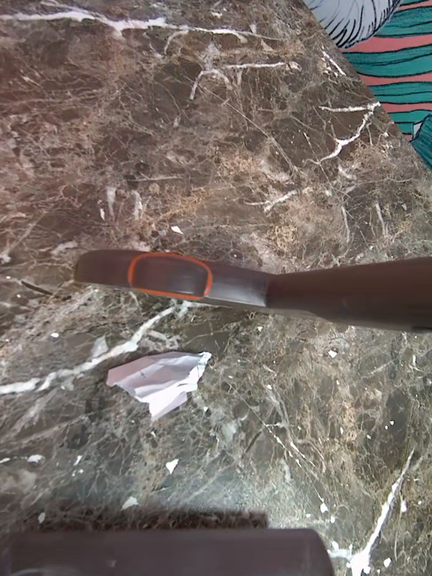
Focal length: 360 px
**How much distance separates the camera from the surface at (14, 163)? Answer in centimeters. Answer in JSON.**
{"answer_cm": 25.3}

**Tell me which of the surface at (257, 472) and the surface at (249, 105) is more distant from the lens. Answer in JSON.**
{"answer": "surface at (249, 105)"}

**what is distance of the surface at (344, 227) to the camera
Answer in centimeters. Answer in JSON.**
{"answer_cm": 35.7}

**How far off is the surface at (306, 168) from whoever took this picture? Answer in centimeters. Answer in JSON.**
{"answer_cm": 36.5}

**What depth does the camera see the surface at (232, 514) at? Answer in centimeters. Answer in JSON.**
{"answer_cm": 22.7}

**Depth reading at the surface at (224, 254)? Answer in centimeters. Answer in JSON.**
{"answer_cm": 29.1}

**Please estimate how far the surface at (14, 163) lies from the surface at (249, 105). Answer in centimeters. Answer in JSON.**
{"answer_cm": 21.3}

